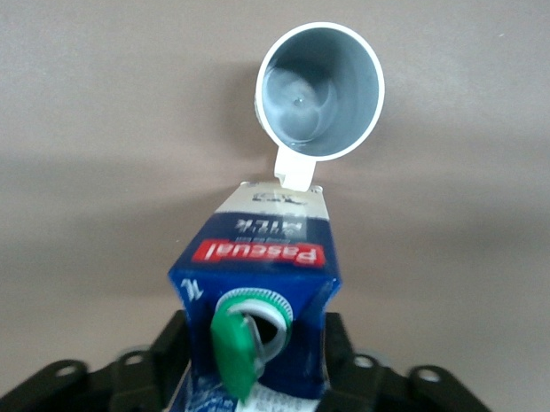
**From this vantage point, how far off is the point at (x=469, y=364) (mm)? A rough figure will do. Digits only.**
391

**Give the depth of the point at (x=121, y=406) relative to the camera. (in mm) A rough figure will do. Digits only.**
85

**Judging from the image, how far is the point at (x=546, y=46) from the milk carton at (x=258, y=285) (mm)? A rough figure will do. Digits only.**
365

**Locate the mug handle and estimate the distance from the camera (mm).**
(x=294, y=167), 233 mm

